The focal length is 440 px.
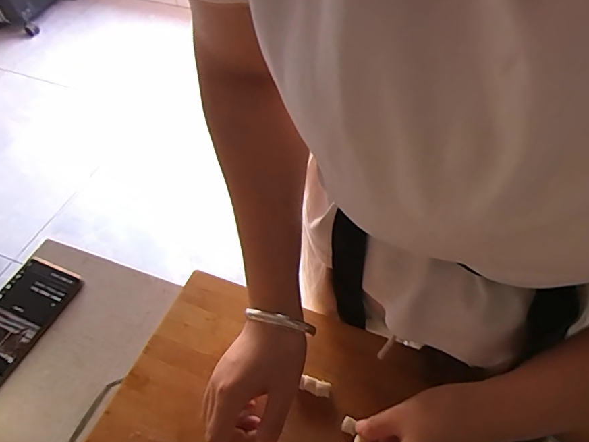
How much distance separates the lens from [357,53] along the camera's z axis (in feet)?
0.540

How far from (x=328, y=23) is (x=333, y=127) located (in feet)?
0.156

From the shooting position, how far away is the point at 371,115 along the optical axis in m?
0.182

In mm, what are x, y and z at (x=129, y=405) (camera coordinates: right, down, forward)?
(-153, 172, 408)

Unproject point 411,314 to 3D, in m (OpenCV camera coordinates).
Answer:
(0.091, 0.072, 0.330)

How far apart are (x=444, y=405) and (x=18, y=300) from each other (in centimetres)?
46.3

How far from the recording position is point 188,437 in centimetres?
38.7

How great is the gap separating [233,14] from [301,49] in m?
0.099

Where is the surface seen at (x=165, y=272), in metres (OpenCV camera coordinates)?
(-0.593, 0.239, 2.043)

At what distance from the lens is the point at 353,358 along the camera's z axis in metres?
0.423

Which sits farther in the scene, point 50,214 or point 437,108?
point 50,214

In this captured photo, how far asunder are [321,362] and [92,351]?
0.246 metres

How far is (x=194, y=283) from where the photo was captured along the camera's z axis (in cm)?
48.3

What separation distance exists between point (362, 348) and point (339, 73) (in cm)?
31.8

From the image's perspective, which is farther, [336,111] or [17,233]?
[17,233]

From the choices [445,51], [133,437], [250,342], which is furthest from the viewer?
[133,437]

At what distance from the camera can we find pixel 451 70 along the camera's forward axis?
150 mm

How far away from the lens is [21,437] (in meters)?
0.416

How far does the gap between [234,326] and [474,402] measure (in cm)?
24.6

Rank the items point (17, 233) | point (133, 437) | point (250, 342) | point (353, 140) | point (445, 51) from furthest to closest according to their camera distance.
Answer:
1. point (17, 233)
2. point (133, 437)
3. point (250, 342)
4. point (353, 140)
5. point (445, 51)

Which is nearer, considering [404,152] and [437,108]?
[437,108]

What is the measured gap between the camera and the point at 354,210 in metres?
0.269

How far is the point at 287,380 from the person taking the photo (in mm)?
336
